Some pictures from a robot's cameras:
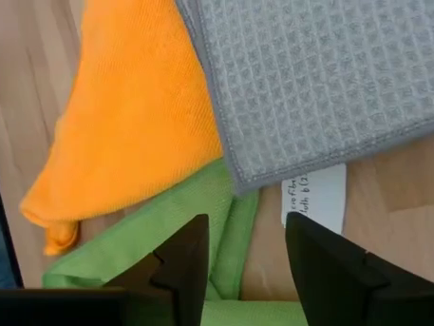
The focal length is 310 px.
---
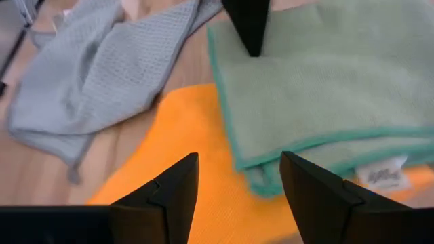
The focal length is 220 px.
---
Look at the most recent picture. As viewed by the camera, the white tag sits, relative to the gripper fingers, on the right.
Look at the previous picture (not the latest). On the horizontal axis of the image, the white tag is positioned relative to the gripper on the right.
